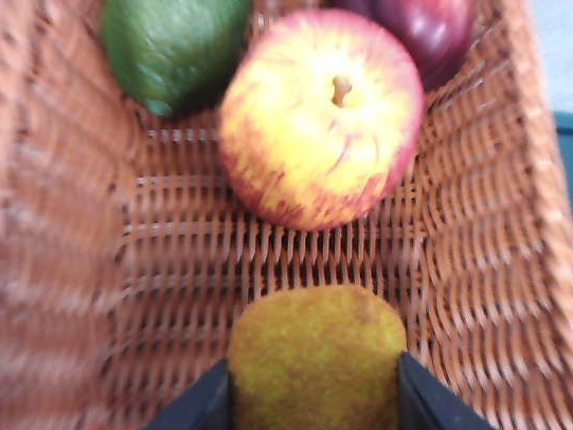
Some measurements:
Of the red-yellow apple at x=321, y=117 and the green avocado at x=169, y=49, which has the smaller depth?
the red-yellow apple
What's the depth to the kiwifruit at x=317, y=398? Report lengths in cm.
10.3 cm
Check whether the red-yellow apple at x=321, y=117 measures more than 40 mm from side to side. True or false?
true
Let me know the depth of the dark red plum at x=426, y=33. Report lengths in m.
0.185 m
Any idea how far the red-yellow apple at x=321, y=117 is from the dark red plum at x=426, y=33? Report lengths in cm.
6.7 cm
